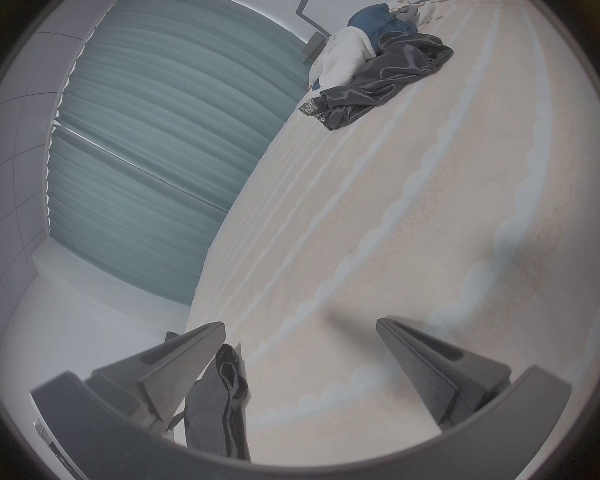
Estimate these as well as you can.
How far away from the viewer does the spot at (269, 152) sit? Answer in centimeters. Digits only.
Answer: 86.6
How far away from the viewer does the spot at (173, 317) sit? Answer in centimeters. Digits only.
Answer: 181.2
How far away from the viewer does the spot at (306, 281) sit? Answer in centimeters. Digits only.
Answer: 16.8
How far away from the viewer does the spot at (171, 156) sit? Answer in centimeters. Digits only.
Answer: 114.3
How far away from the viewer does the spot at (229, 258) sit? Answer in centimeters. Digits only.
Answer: 49.9
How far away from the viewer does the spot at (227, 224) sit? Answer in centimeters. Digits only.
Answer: 96.1
